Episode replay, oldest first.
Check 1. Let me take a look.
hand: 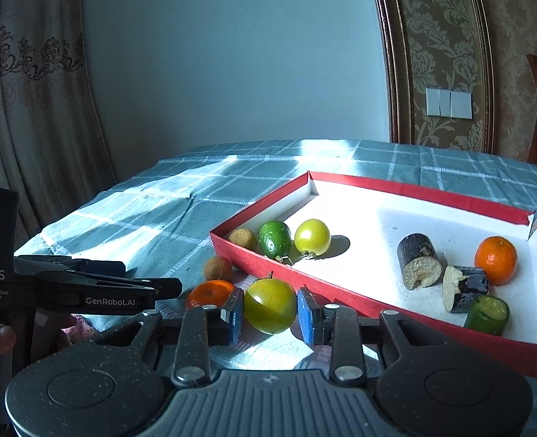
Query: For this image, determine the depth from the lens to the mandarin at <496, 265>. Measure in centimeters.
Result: 16.0 centimeters
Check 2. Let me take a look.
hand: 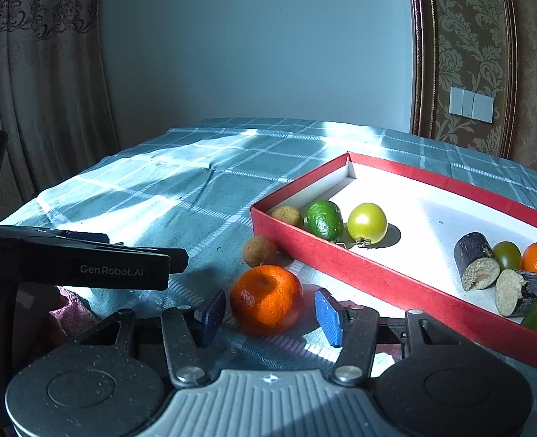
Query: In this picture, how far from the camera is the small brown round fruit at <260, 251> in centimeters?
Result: 19.8 centimeters
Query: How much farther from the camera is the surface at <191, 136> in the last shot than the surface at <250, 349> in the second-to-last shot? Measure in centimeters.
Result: 44.6 centimeters
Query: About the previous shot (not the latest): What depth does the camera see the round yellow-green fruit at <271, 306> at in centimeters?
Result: 13.0 centimeters
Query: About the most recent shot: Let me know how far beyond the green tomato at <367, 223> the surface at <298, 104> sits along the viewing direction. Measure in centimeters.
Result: 65.4 centimeters
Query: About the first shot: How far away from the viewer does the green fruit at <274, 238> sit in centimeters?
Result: 24.8 centimeters
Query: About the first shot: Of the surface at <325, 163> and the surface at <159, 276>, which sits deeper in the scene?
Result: the surface at <325, 163>
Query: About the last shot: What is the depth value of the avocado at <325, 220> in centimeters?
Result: 21.3 centimeters
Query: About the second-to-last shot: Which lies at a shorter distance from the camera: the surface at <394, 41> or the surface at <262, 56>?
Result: the surface at <394, 41>
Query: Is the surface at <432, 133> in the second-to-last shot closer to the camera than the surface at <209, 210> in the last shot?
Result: no
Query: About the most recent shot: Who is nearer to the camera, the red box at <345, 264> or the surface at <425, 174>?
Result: the red box at <345, 264>
